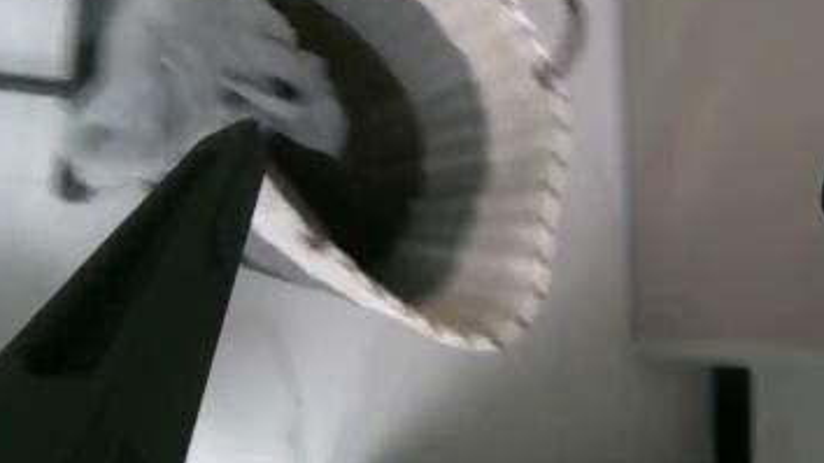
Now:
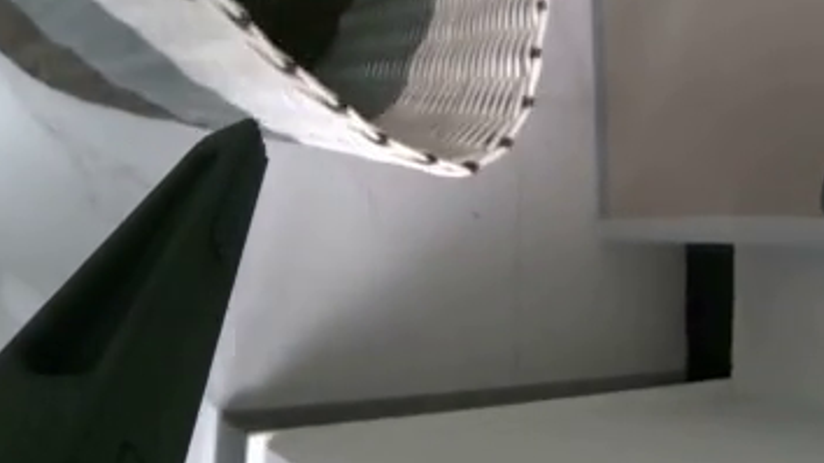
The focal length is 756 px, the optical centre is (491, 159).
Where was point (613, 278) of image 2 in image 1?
[647, 388]
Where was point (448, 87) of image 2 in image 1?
[483, 269]
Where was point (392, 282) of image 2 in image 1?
[455, 394]
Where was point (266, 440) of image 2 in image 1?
out of view
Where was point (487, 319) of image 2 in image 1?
[535, 425]
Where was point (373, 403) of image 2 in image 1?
out of view
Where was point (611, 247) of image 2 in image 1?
[644, 361]
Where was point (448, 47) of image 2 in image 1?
[487, 242]
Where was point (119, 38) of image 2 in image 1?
[268, 250]
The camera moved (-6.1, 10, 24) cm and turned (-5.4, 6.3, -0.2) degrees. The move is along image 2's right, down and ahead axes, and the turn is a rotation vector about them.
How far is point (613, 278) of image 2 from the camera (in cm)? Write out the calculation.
In image 1: (647, 388)
Lens distortion: small
Without the rotation = (647, 388) rotated by (5.4, -6.3, 0.2) degrees = (559, 309)
Disparity in x = 559 - 613 = -54 px
Pixels from centre = 559 - 491 = 68 px
Depth = (focal length * move right - pixels from centre * move ahead) / disparity = (756 * (-6.1) - 68 * 24) / (-54) = (-4611.6 - 1632) / (-54) = -6243.6 / (-54) = 115.6 cm
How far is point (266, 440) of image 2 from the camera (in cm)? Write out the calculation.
In image 1: out of view, so can't triangulate
Estimated depth ~ 71.3 cm
